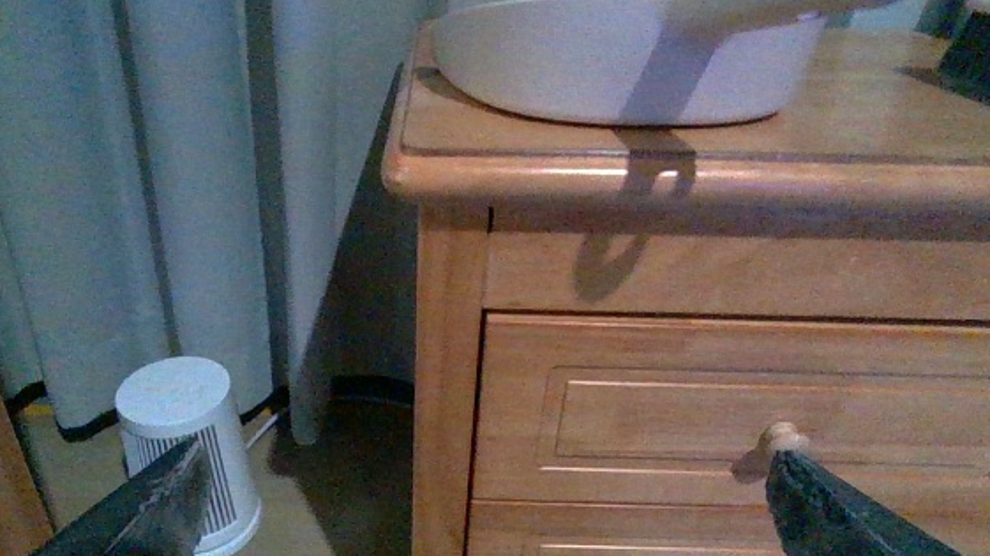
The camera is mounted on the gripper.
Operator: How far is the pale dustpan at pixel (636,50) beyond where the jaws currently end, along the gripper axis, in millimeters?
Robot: 276mm
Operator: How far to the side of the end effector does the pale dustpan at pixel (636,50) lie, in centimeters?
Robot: 9cm right
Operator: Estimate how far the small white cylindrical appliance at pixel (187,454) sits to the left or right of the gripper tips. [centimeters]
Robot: 4cm left
